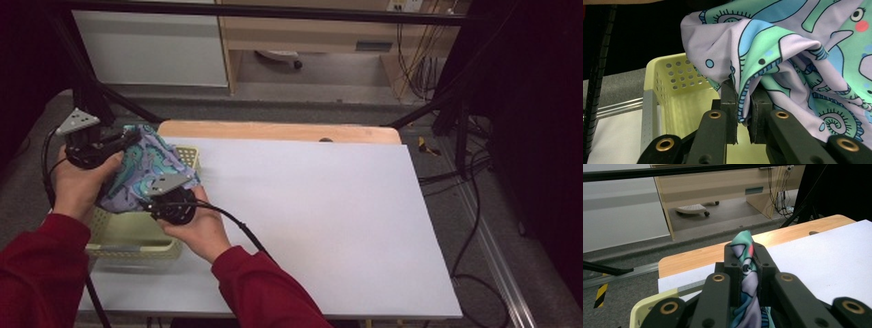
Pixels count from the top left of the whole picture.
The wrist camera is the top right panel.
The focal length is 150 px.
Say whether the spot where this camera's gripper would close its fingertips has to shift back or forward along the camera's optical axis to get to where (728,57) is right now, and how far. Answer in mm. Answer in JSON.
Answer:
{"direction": "back", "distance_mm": 21}

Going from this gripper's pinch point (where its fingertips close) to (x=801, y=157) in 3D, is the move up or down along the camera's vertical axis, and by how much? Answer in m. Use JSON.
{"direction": "down", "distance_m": 0.018}

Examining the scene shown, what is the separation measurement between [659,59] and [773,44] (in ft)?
0.62

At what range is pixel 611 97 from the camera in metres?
1.10

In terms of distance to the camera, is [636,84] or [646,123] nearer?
[646,123]

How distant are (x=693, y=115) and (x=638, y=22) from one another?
40.88 inches

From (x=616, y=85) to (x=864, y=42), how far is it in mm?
1473

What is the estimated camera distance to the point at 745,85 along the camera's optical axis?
7.5 centimetres

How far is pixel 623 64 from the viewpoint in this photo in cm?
116.9

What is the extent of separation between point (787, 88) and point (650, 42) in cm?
122.4

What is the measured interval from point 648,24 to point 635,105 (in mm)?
577

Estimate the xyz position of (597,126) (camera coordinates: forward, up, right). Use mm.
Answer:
(229, -69, -202)

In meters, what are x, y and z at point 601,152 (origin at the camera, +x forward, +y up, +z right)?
(0.202, -0.097, -0.172)

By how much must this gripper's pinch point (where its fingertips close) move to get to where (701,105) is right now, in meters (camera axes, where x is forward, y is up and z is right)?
(0.146, -0.035, -0.053)

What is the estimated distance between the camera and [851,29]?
0.09 metres

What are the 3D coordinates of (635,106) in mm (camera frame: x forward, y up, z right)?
(1057, -180, -661)

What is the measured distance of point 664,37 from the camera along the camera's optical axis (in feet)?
3.61

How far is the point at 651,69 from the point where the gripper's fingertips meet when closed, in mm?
143

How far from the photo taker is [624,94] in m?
1.13

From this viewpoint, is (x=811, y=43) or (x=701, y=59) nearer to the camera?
(x=811, y=43)

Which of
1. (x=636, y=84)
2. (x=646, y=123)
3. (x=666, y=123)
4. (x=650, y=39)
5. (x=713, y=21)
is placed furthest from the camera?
(x=636, y=84)

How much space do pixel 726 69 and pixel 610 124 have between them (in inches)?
9.45

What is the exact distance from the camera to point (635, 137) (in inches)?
8.61

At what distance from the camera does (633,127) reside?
0.23 meters

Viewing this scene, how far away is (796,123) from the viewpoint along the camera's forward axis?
0.208ft

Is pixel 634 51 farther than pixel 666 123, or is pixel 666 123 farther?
pixel 634 51

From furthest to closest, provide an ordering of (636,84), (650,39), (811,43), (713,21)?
(636,84)
(650,39)
(713,21)
(811,43)
